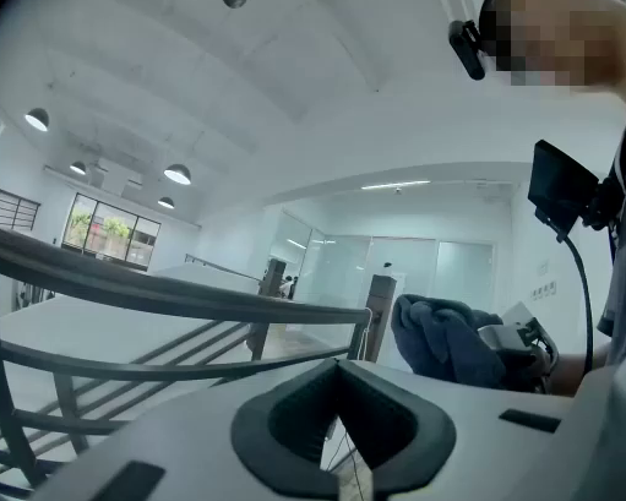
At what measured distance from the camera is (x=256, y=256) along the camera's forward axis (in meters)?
3.200

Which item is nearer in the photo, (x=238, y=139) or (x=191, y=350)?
(x=191, y=350)

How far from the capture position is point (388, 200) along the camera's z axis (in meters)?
3.434

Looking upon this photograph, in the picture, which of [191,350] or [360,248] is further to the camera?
[360,248]

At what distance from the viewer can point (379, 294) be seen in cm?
117.1

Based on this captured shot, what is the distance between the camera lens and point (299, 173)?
2.273 m

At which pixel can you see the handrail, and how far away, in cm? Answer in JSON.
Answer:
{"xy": [186, 298], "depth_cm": 35.9}

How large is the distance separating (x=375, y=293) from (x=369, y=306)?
0.103 meters

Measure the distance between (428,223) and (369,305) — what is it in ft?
8.051

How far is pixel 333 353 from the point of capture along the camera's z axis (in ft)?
2.606

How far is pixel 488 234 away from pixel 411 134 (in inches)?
85.54

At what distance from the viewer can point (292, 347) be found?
9.202ft

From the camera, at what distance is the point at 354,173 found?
1.637 metres

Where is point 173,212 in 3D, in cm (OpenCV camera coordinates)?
(-463.9, -134.3, 550.3)

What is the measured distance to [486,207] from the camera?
7.338 feet

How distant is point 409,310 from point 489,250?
10.756 ft

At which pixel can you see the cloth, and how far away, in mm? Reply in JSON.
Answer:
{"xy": [445, 339], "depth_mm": 116}

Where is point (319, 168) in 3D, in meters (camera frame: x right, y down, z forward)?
(0.056, -0.930, 2.031)

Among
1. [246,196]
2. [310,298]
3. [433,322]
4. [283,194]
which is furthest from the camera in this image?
[310,298]
